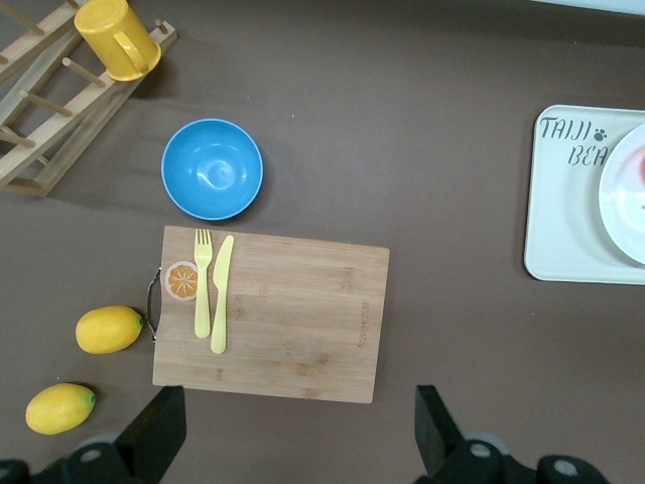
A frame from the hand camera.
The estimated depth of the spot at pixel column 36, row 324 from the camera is 0.574 metres.
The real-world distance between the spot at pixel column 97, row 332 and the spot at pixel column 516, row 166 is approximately 0.650 metres.
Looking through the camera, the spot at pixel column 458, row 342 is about 0.604 metres away.
